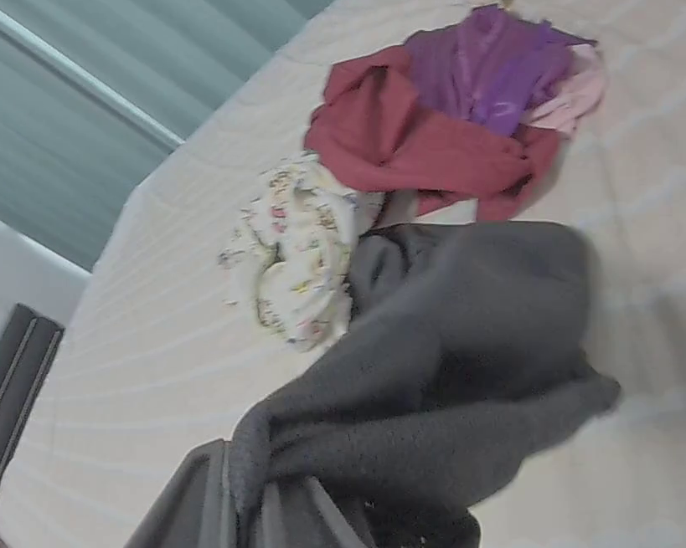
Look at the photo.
Operator: How big is the depth gap between pixel (225, 235) and pixel (355, 72)?
Robot: approximately 0.34 meters
Operator: How big is the depth gap between pixel (14, 196) and pixel (199, 32)?
Robot: approximately 0.72 meters
Operator: How big is the depth gap between pixel (2, 411) and pixel (178, 175)?
Robot: approximately 0.72 meters
Operator: Using depth, how far is pixel (355, 72) from pixel (14, 196)?
Robot: approximately 2.67 meters
Operator: Let me know the depth of pixel (26, 369).
Robot: approximately 2.29 meters
Operator: How far are pixel (178, 175) and pixel (225, 235) from each other?
Robot: approximately 0.65 meters
